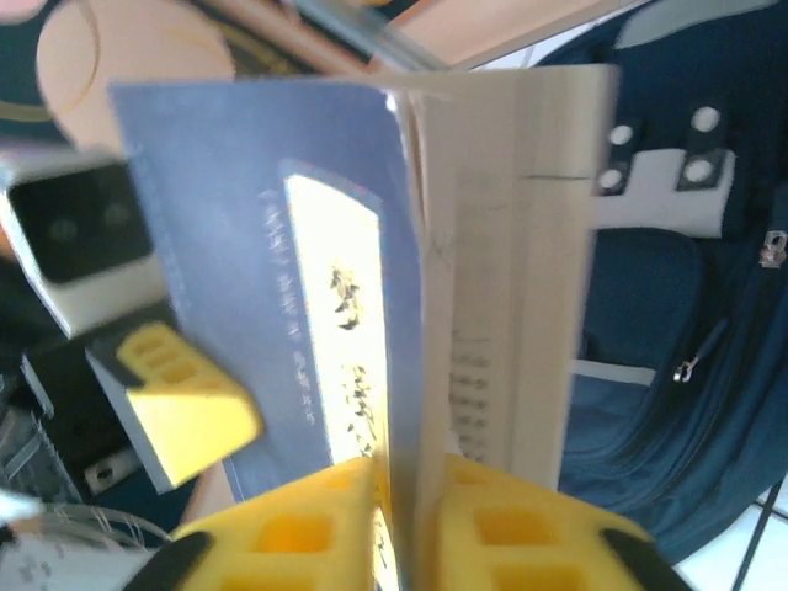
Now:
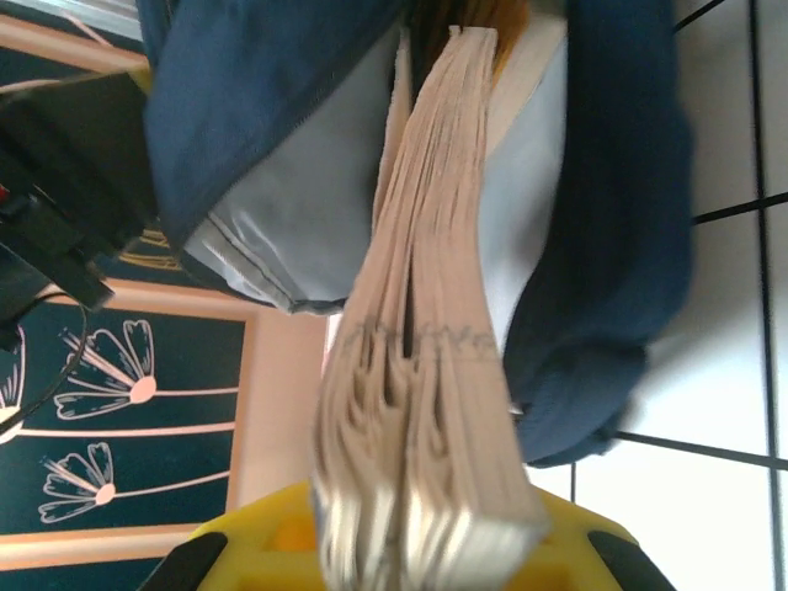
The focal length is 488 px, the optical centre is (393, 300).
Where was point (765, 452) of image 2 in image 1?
out of view
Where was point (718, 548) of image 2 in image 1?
out of view
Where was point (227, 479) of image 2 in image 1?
hidden
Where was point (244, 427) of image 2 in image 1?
hidden
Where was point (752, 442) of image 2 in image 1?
out of view
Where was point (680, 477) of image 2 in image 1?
out of view
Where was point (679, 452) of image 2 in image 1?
out of view
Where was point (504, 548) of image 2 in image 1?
on the gripper
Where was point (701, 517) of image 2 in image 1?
out of view
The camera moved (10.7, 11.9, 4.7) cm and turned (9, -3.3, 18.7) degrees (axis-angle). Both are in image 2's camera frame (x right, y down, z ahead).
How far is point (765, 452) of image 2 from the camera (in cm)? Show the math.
Match in image 1: out of view, so can't triangulate
Estimated depth ≈ 18.0 cm
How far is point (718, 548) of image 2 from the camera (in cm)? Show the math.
Match in image 1: out of view, so can't triangulate
Estimated depth ≈ 19.1 cm
